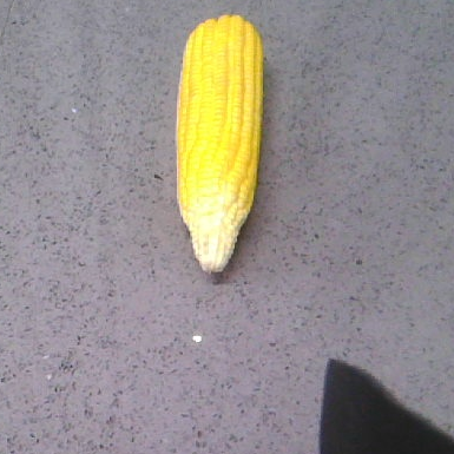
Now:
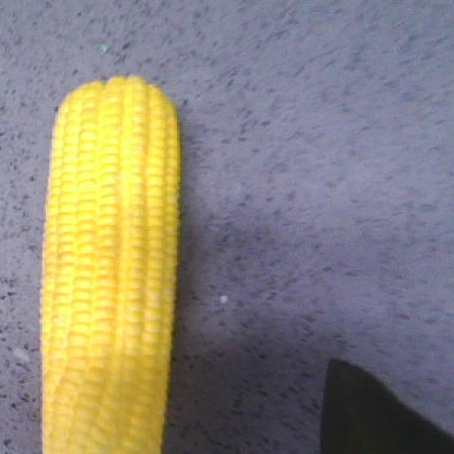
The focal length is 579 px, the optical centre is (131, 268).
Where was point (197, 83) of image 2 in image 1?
[272, 49]
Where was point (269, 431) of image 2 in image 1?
[329, 222]
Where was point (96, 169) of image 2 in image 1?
[212, 51]
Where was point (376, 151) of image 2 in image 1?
[397, 83]
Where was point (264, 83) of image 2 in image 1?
[317, 50]
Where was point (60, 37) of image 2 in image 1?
[184, 29]
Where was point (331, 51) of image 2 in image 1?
[362, 36]
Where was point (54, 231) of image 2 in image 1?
[186, 85]
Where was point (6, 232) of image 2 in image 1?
[149, 117]
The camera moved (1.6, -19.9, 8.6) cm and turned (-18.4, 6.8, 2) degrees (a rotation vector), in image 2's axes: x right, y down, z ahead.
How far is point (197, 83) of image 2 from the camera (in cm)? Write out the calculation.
Same point in image 1: (272, 49)
Lens distortion: small
Without the rotation = (272, 49) rotated by (18.4, -6.8, -2) degrees = (209, -199)
Disparity in y = -199 - 83 = -282 px
Pixels from centre = -199 - 268 = -467 px
Depth = (focal length * move down - pixels from centre * move ahead) / disparity = (579 * (-19.9) - (-467) * 8.6) / (-282) = (-11522.1 - (-4016.2)) / (-282) = -7505.9 / (-282) = 26.6 cm
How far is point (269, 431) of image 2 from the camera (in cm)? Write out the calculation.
Same point in image 1: (329, 222)
Lens distortion: small
Without the rotation = (329, 222) rotated by (18.4, -6.8, -2) degrees = (262, 22)
Disparity in y = 22 - 431 = -409 px
Pixels from centre = 22 - 268 = -246 px
Depth = (focal length * move down - pixels from centre * move ahead) / disparity = (579 * (-19.9) - (-246) * 8.6) / (-409) = (-11522.1 - (-2115.6)) / (-409) = -9406.5 / (-409) = 23.0 cm
